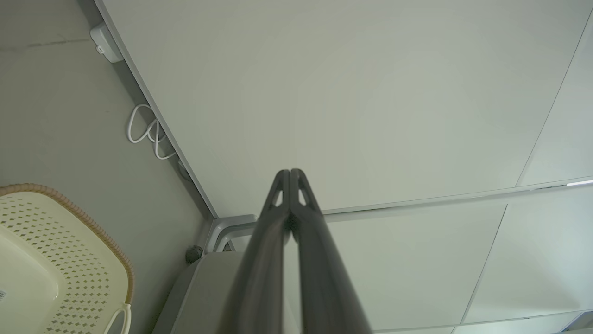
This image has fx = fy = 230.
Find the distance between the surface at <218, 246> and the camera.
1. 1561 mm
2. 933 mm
2. 933 mm
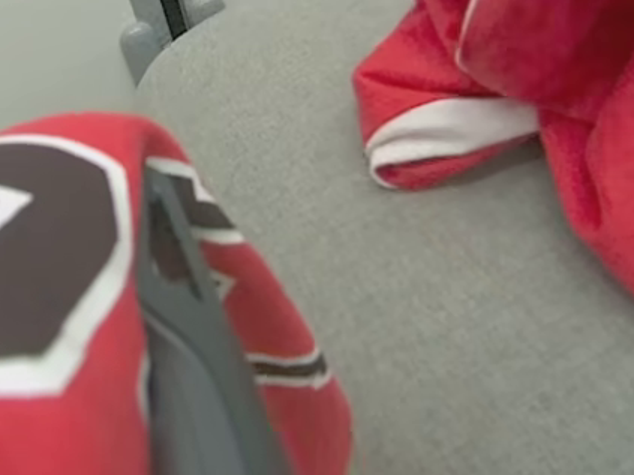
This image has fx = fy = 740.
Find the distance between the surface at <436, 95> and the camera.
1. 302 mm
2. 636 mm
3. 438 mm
1. 302 mm
